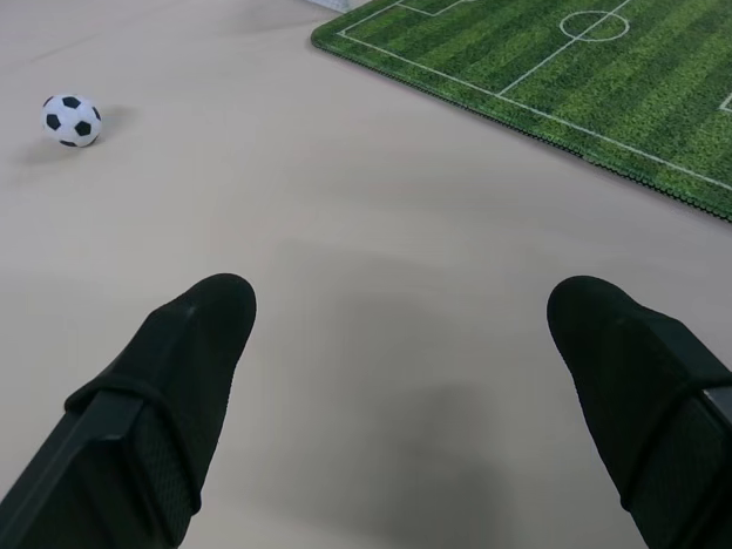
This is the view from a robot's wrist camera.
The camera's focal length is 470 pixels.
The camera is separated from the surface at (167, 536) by 68 millimetres.
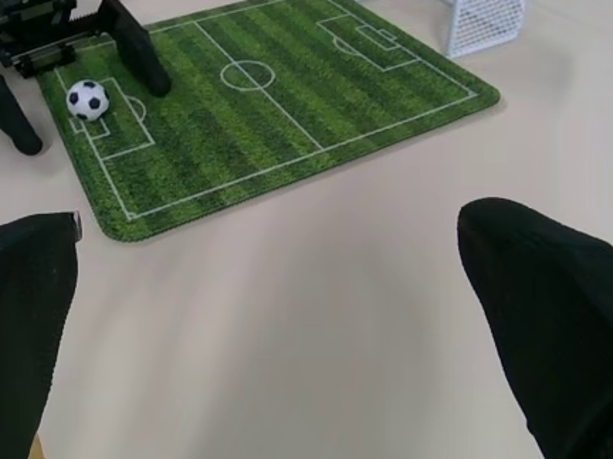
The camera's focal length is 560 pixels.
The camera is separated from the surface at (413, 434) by 186 millimetres.
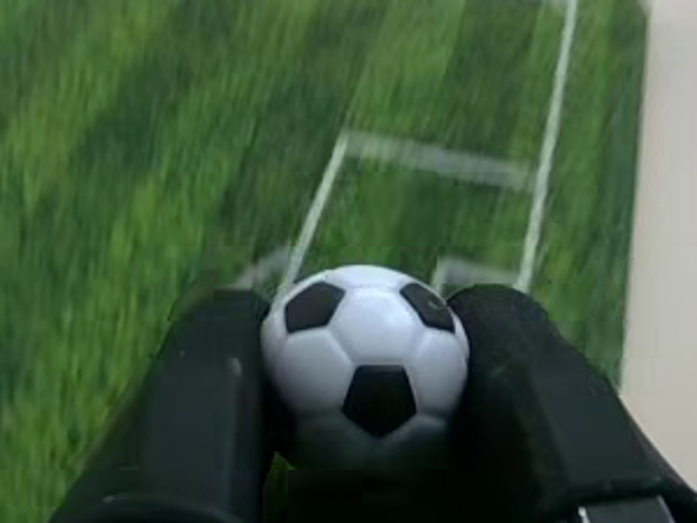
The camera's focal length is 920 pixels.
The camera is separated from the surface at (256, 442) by 73 millimetres.
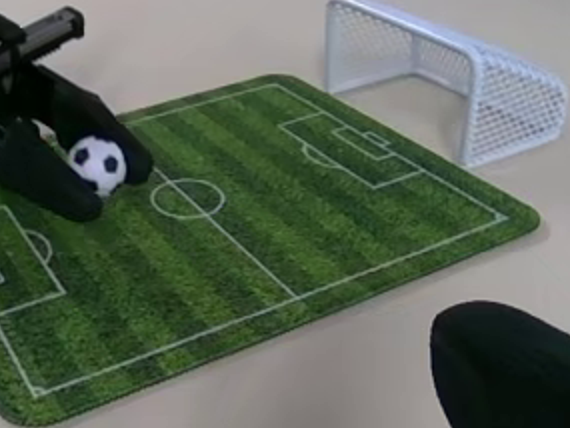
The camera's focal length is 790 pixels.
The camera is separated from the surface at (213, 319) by 284 millimetres.
